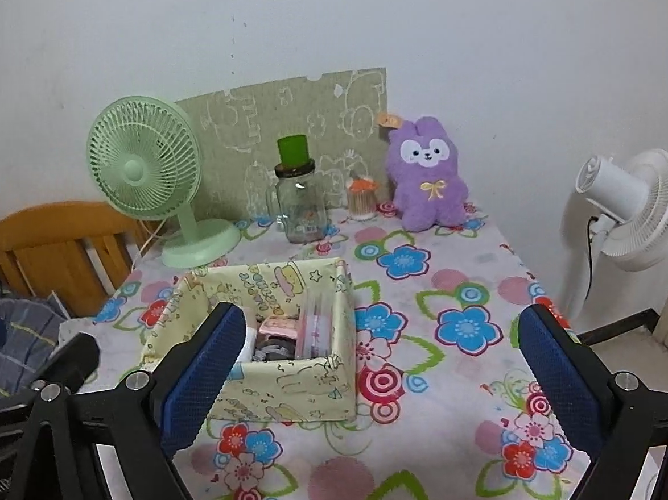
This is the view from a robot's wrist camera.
- the purple plush rabbit grasp width: 11.9 cm.
- distance from camera to the white fan: 59.4 cm.
- the pale yellow fabric storage box depth from viewpoint: 26.1 cm.
- measured depth of the purple plush rabbit: 61.6 cm.
